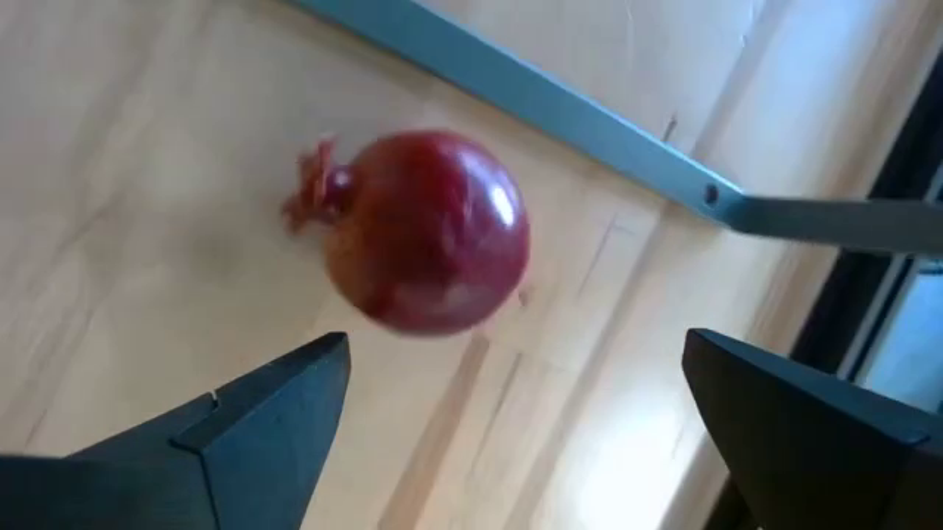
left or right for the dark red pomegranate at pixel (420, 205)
left
